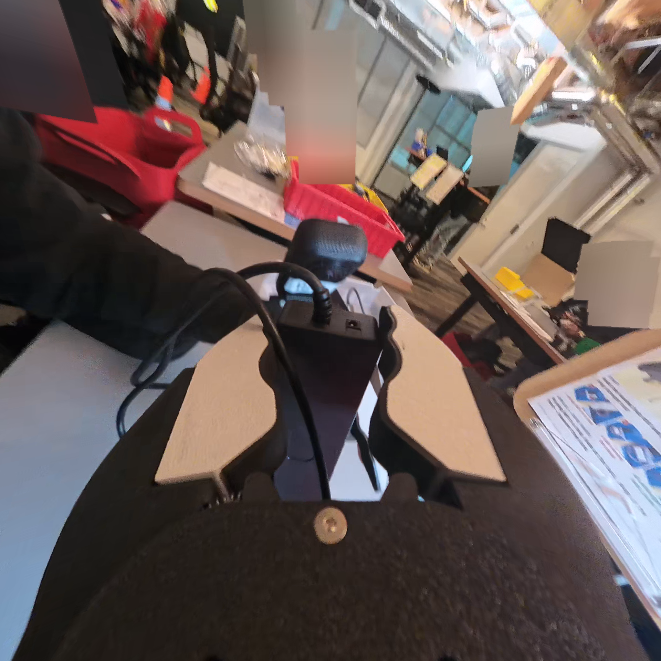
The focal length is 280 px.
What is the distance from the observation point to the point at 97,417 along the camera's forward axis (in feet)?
0.967

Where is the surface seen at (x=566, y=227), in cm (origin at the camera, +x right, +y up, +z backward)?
(138.8, 60.9, -163.2)

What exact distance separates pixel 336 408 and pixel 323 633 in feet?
0.332

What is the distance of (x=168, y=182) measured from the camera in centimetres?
67.8

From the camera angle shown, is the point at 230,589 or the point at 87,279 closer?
the point at 230,589

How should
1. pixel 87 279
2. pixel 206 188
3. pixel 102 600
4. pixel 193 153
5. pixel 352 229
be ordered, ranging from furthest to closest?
pixel 193 153, pixel 206 188, pixel 87 279, pixel 352 229, pixel 102 600

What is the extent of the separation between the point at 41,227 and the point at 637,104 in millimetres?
5328

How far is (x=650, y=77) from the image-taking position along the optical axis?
3.115m

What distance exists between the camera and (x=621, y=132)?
10.773ft

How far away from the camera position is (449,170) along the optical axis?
2622 mm

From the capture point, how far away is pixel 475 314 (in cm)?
403.6

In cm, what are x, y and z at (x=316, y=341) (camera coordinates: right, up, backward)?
(-0.6, -0.5, -12.3)

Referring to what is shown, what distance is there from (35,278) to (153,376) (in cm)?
16.7

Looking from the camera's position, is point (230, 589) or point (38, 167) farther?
point (38, 167)

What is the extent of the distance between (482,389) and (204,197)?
31.80 inches

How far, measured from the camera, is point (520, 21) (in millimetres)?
2871

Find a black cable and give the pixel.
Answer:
(283, 356)

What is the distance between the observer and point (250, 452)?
66 millimetres
